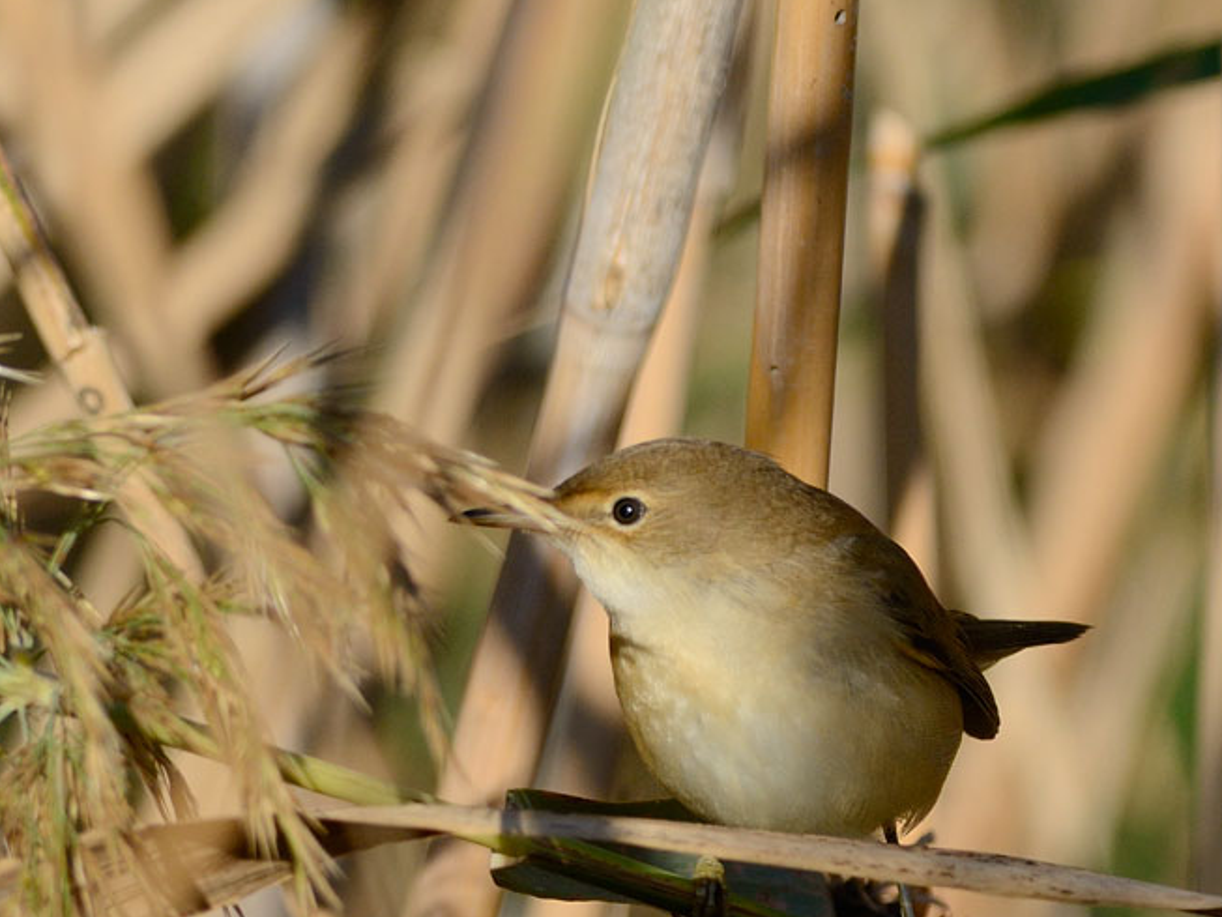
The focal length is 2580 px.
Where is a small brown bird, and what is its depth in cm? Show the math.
Location: (773, 637)
Opposite edges: (562, 485), (949, 768)
Size in the image = √((949 − 562)² + (768 − 485)²) = 479 px
Real size ≈ 7.2 cm
Distance = focal length × real size / size in the image = 2580 × 7.2 / 479 = 38.8 cm
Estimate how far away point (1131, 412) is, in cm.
46.2
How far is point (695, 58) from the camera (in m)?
0.33
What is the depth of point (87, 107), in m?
0.42
